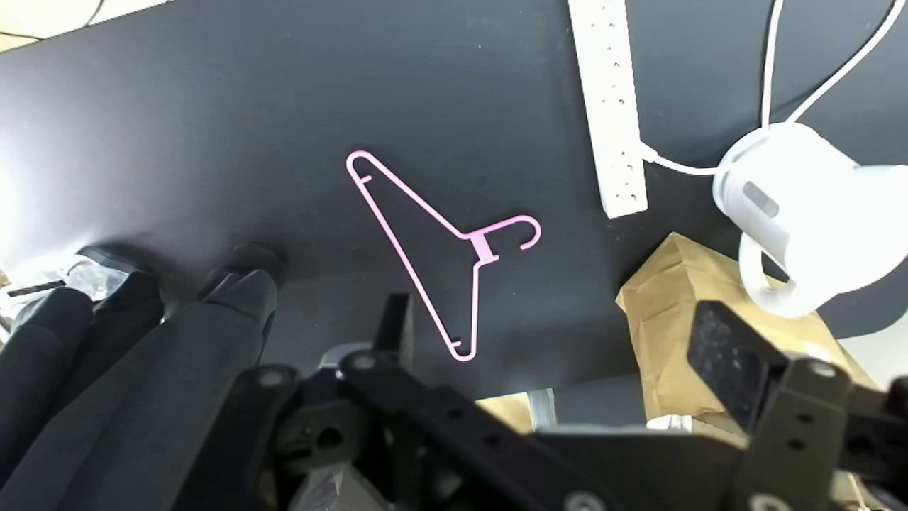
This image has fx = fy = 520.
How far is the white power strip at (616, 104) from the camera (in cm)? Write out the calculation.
Real size ≈ 5.6 cm
Edges: (586, 110), (635, 102)
Size in the image = √((635 - 586)² + (110 - 102)²) = 50 px
Distance = focal length × real size / size in the image = 520 × 5.6 / 50 = 58.2 cm
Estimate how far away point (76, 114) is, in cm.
63.6
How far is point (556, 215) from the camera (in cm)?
71.2
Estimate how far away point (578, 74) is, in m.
0.609
